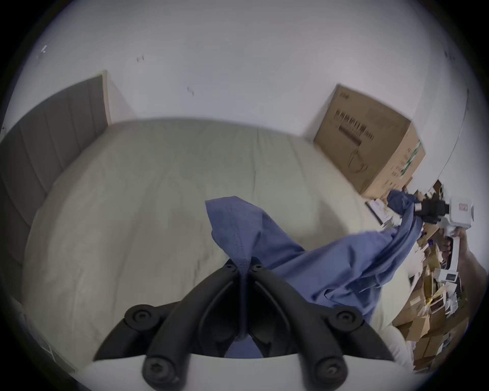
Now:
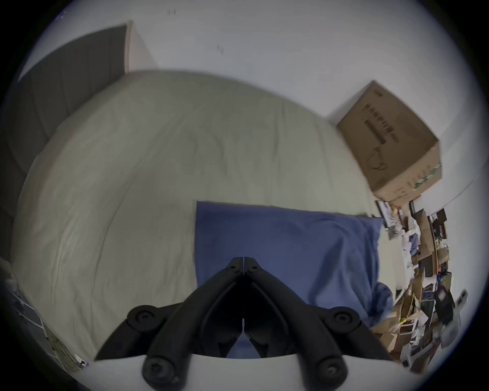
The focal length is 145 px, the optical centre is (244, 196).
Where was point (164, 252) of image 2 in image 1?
[168, 287]
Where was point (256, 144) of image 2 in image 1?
[236, 179]
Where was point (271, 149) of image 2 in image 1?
[251, 180]
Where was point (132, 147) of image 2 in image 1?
[127, 199]
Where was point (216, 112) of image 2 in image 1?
[197, 155]
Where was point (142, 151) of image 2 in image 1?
[137, 202]
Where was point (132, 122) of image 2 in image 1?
[123, 175]
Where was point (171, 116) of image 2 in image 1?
[157, 166]
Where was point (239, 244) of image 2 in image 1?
hidden
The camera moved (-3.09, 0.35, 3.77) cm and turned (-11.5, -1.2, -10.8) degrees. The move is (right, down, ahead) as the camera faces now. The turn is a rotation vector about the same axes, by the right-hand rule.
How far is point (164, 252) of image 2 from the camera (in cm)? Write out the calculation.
Same point in image 1: (168, 287)
Lens distortion: too large to triangulate
Estimated depth ~ 19.3 cm
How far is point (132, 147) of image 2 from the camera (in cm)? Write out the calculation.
Same point in image 1: (127, 199)
Lens distortion: too large to triangulate
Estimated depth ~ 25.6 cm
